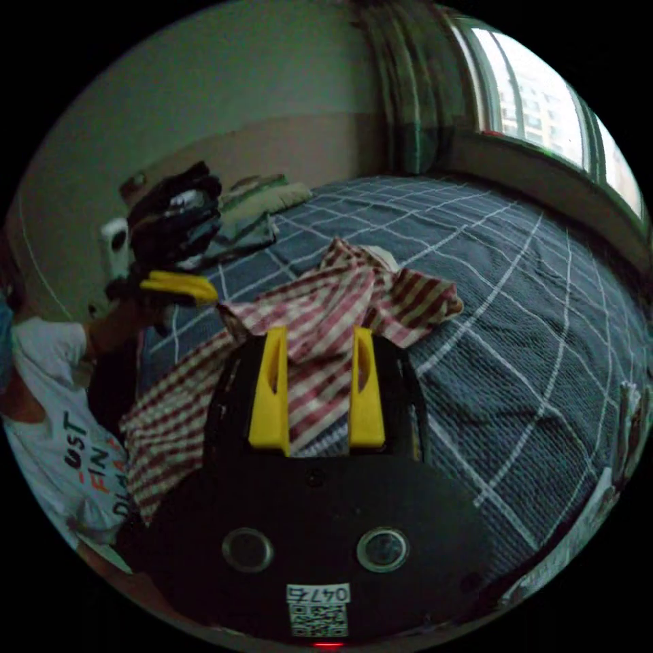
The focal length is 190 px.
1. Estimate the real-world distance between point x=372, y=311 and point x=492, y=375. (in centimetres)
20.3 cm
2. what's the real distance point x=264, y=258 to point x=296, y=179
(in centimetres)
101.6 cm
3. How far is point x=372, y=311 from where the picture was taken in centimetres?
26.7 cm
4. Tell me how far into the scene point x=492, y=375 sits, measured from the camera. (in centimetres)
20.9 cm
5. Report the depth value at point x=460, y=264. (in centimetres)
35.3 cm
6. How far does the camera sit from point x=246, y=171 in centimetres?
89.1 cm
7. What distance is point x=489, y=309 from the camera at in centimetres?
27.5 cm
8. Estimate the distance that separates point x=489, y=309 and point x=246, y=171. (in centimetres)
140.2 cm
